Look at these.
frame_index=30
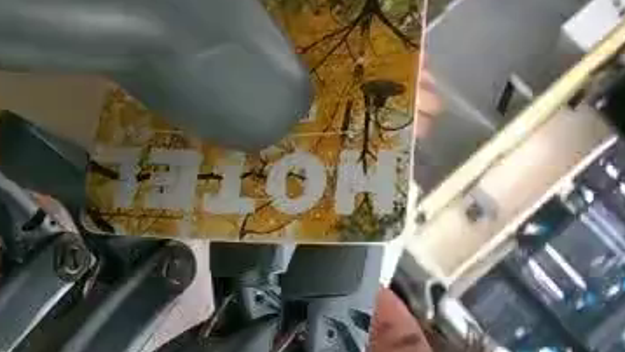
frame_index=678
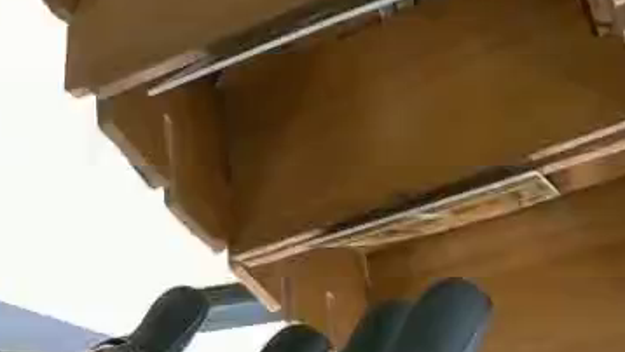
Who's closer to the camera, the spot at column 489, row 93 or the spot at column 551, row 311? the spot at column 489, row 93
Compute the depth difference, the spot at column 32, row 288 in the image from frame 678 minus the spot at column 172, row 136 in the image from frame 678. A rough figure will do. roughly 1 foot
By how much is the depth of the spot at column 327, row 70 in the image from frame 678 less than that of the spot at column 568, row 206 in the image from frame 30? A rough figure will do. 17 feet
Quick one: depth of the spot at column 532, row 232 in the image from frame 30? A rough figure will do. roughly 18 feet
